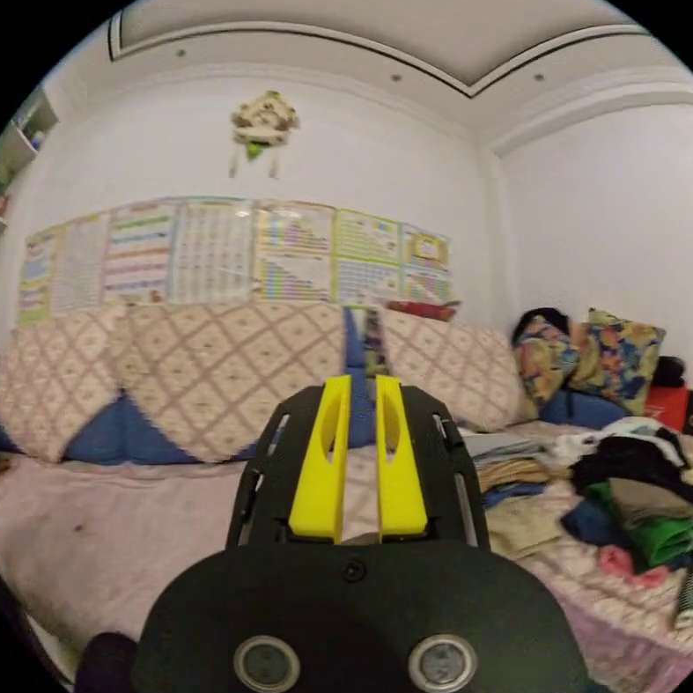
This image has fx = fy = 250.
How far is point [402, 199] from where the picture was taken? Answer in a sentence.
From where the picture was taken, point [402, 199] is about 170 cm away.
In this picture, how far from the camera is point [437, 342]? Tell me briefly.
The z-distance from the camera to point [437, 342] is 143 cm.
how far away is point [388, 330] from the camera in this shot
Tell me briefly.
The scene depth at point [388, 330] is 136 cm.
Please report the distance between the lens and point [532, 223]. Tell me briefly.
The camera sees point [532, 223] at a depth of 163 cm.
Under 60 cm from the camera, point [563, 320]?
nope
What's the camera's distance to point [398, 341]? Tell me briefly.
Along the camera's viewing axis, point [398, 341] is 136 cm out.
